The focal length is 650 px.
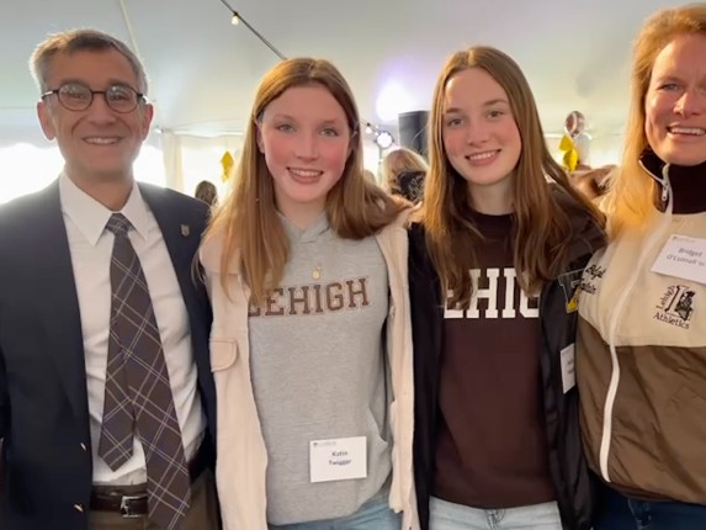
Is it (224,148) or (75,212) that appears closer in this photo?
(75,212)

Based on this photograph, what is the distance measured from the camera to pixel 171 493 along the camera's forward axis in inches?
52.4

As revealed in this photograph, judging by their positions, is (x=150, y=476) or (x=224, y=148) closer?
(x=150, y=476)

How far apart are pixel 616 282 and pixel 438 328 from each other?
15.7 inches

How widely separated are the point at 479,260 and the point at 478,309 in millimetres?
118

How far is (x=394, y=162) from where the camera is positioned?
3779 mm

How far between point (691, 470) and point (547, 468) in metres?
0.31

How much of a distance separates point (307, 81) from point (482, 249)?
0.56 meters

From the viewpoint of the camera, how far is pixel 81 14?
513 centimetres

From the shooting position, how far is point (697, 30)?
4.20 ft

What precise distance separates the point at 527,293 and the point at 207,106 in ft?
21.7

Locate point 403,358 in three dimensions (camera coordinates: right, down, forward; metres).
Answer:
(0.12, 0.21, 1.46)

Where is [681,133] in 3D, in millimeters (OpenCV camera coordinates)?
(669, -267, 1286)

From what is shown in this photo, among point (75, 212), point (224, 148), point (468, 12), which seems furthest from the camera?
point (224, 148)

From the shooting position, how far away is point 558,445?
1.38m

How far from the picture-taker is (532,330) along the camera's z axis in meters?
1.43

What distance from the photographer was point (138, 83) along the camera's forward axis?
149cm

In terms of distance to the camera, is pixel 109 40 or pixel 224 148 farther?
pixel 224 148

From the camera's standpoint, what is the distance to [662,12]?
4.50 ft

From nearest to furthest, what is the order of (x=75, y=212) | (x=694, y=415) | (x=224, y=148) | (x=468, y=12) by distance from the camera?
(x=694, y=415)
(x=75, y=212)
(x=468, y=12)
(x=224, y=148)

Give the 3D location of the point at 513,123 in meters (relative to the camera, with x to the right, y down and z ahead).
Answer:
(0.37, -0.33, 1.48)

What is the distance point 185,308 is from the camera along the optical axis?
4.75 ft

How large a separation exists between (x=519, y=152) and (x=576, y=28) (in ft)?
16.4
